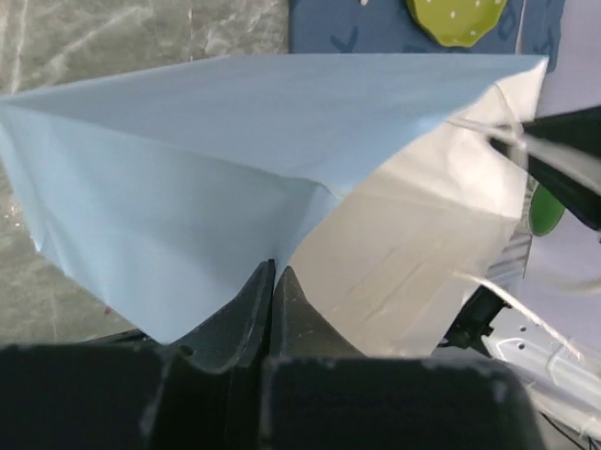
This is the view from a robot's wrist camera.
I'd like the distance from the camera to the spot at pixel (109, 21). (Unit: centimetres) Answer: 35.2 centimetres.
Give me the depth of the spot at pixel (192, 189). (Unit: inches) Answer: 6.6 inches.
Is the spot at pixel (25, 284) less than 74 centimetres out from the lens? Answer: Yep.
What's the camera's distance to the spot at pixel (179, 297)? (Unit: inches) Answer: 7.3 inches.
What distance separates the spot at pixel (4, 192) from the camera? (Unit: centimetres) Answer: 35.0 centimetres.
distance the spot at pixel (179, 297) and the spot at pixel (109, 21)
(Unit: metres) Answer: 0.283 metres.
